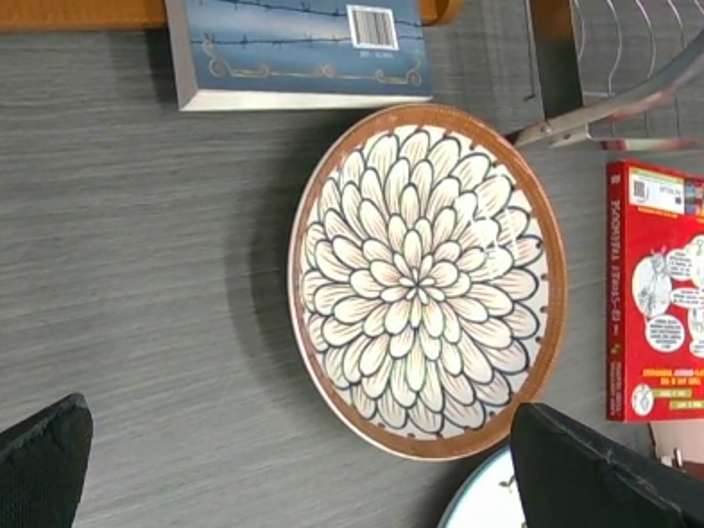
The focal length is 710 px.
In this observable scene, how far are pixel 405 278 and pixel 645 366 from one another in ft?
0.74

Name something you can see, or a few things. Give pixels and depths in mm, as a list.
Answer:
- blue book (285, 25): 361 mm

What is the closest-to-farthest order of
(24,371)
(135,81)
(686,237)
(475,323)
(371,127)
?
(24,371), (135,81), (371,127), (475,323), (686,237)

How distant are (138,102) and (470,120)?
7.61 inches

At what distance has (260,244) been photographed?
389mm

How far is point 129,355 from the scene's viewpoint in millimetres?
343

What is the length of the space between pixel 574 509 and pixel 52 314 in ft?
0.91

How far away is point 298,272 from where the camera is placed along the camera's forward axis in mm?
367

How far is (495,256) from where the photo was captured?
46.6 cm

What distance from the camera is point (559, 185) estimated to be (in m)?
0.52

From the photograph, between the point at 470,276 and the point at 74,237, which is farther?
the point at 470,276

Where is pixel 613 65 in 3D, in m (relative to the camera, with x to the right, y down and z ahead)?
(0.177, -0.134, 0.497)

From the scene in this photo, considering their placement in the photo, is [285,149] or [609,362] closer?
[285,149]

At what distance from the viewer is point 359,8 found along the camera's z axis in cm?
38.8

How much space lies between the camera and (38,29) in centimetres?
32.2

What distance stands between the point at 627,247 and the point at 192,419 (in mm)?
352

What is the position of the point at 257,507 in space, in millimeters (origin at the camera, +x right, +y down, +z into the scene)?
(-52, 132, 370)

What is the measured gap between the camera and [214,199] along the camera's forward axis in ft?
1.23
